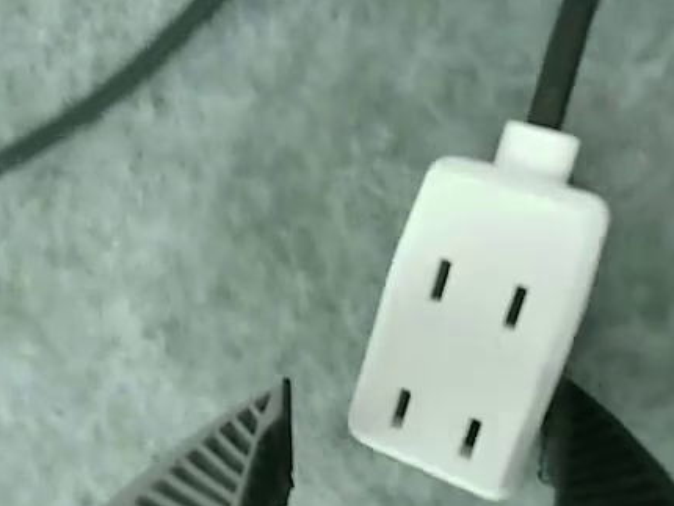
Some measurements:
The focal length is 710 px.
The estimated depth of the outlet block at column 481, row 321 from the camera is 3.8 inches.
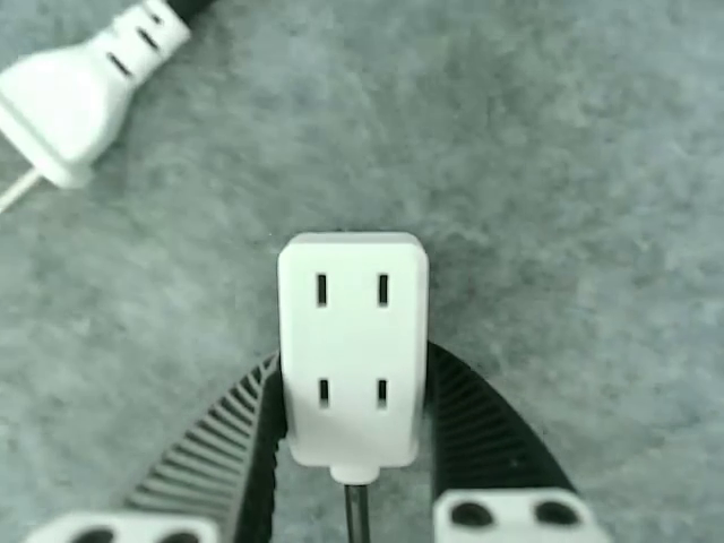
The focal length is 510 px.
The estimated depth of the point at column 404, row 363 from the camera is 4.0 inches.
